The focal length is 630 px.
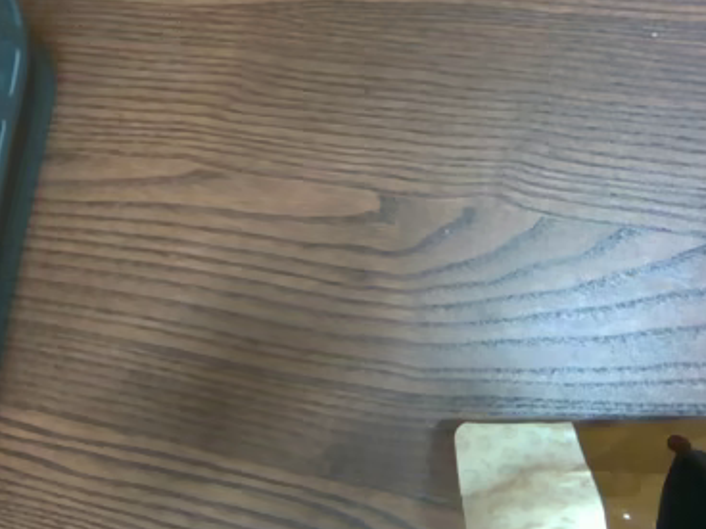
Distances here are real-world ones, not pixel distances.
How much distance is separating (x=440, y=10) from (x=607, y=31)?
0.071m

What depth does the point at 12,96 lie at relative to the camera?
0.249 metres

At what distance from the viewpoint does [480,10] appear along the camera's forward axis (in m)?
0.280

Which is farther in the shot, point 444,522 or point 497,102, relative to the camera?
point 497,102

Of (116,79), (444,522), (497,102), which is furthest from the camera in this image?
(116,79)

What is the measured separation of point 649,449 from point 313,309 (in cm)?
13.7

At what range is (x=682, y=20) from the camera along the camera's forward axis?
27.1 cm

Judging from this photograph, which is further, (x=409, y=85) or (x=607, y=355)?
(x=409, y=85)

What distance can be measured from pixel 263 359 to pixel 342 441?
4.8cm

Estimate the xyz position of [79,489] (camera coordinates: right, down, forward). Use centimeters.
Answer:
(-12.2, 10.0, 26.7)

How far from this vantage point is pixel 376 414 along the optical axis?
25.9 cm

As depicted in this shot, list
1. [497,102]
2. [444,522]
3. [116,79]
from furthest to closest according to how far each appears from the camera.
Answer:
1. [116,79]
2. [497,102]
3. [444,522]

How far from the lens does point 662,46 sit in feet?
0.886

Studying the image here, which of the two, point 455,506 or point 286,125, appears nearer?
point 455,506

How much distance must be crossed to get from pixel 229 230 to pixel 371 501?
130mm

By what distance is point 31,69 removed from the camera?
0.275 metres

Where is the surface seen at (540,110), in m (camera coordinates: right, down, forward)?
(0.079, -0.066, 0.271)

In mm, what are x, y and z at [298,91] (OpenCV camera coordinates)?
(-25, -79, 284)

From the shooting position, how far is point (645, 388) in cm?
25.1

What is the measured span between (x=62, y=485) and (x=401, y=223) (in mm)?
190

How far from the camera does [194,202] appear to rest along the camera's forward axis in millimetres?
281

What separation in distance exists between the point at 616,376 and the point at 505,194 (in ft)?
0.279

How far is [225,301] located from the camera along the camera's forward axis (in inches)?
10.73
